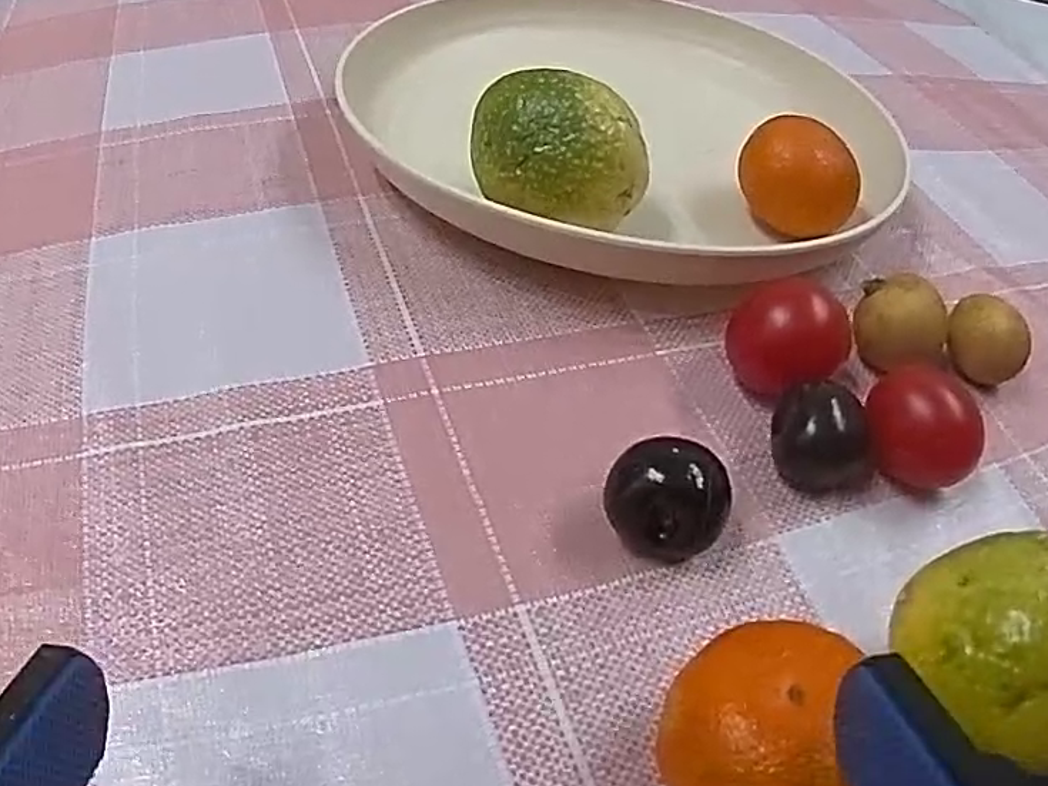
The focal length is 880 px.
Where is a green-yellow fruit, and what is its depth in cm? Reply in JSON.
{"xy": [1020, 629], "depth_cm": 11.2}
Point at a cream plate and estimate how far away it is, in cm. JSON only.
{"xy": [703, 76], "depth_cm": 33.0}
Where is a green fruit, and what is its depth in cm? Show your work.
Position in the image: (552, 140)
Endpoints: (473, 123), (647, 166)
Size in pixels = √((647 − 473)² + (166 − 123)²) = 179 px
Real size ≈ 4.8 cm
Distance = focal length × real size ÷ size in pixels = 880 × 4.8 ÷ 179 = 23.6 cm
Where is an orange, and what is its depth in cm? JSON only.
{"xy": [743, 745], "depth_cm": 12.1}
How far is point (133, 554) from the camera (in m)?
0.170
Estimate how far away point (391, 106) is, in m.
0.287
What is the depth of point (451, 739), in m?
0.148
